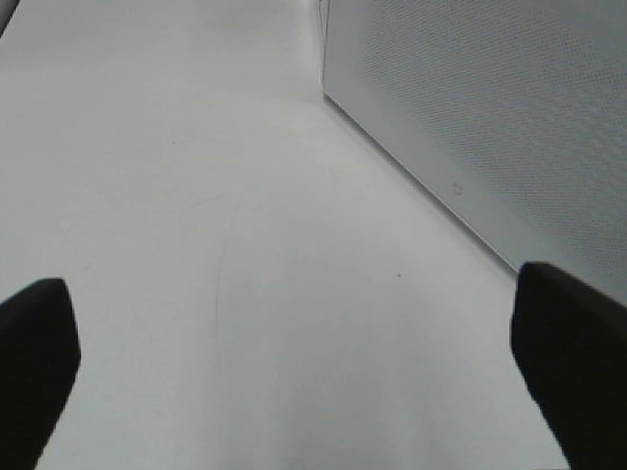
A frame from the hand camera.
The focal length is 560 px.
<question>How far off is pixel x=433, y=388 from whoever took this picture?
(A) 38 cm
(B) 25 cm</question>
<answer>(A) 38 cm</answer>
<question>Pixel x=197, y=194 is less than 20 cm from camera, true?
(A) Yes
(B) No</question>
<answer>(B) No</answer>
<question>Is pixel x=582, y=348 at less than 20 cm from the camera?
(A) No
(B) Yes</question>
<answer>(B) Yes</answer>
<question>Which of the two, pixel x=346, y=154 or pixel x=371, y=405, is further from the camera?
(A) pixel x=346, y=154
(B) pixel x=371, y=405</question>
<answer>(A) pixel x=346, y=154</answer>
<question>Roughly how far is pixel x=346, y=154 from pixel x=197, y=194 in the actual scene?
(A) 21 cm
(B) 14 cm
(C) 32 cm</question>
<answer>(B) 14 cm</answer>
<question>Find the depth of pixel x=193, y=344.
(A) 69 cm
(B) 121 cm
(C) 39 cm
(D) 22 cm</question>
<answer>(C) 39 cm</answer>
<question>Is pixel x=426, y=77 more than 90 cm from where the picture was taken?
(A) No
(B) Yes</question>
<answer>(A) No</answer>
